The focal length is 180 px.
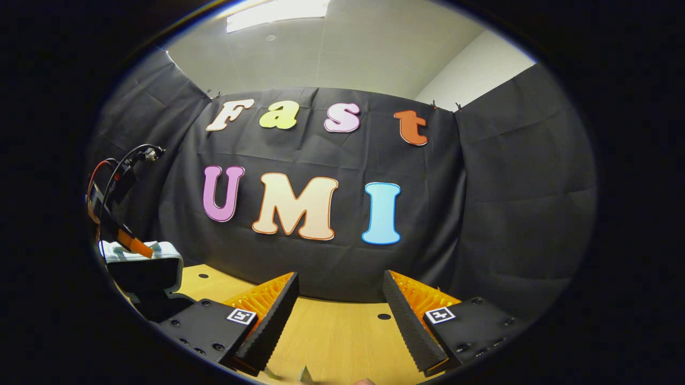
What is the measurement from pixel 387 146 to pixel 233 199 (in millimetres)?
812

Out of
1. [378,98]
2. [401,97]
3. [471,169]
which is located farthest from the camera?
[401,97]

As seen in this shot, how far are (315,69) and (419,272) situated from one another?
100.90 inches

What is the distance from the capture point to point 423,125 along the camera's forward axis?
0.875 metres

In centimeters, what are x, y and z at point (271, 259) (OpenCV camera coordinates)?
(-31.6, 31.0, 65.9)

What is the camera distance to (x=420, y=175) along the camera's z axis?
2.638 feet

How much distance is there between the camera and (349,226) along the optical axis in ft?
2.360

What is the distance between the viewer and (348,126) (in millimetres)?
843

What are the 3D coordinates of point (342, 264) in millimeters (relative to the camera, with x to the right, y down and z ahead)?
(-1, 328, 674)

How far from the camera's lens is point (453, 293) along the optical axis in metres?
0.652

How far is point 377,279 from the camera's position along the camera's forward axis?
0.667 metres

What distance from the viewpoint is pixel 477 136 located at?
717 millimetres

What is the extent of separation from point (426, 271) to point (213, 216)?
43.81 inches

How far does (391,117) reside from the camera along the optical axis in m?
0.872

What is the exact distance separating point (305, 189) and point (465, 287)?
1.001 metres

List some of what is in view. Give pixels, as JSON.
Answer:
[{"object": "tan wood-grain table", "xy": [331, 337]}, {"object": "raised lid", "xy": [141, 268]}]

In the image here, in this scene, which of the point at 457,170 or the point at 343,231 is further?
the point at 457,170

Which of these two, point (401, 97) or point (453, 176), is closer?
point (453, 176)
